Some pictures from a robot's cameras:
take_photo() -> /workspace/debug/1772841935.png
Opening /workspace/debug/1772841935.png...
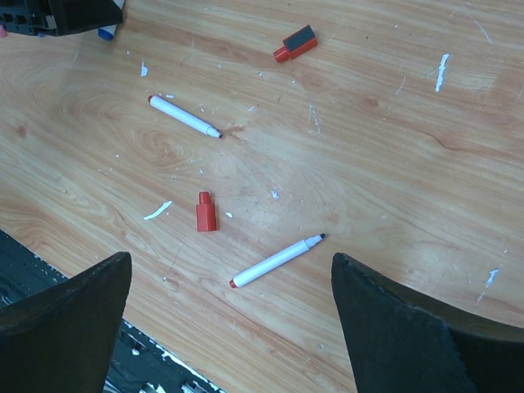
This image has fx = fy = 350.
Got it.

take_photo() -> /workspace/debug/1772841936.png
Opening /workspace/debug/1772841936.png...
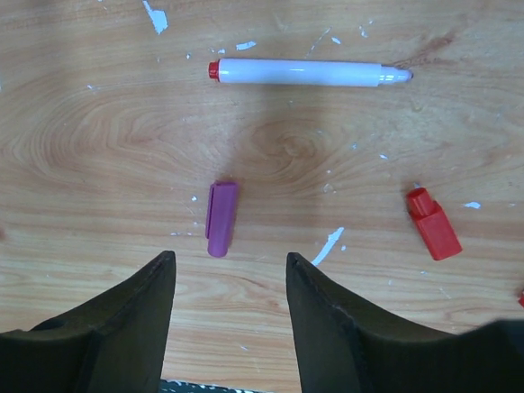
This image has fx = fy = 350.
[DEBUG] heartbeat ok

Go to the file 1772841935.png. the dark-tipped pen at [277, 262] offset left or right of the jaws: right by 4.0 cm
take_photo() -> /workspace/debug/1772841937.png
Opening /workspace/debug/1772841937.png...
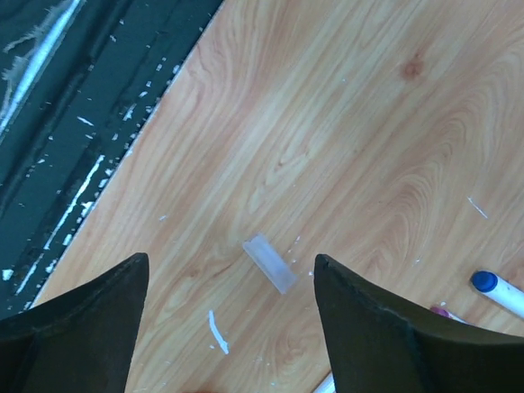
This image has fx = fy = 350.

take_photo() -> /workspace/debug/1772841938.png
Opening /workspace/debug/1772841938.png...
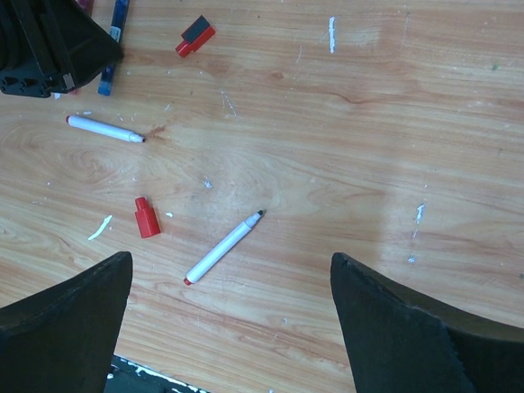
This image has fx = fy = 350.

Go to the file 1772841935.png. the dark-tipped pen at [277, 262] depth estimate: 27.4 cm
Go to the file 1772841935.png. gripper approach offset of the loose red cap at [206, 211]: 11.0 cm
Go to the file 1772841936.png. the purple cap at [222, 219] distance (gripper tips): 3.6 cm
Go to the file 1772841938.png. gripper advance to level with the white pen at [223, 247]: 7.7 cm
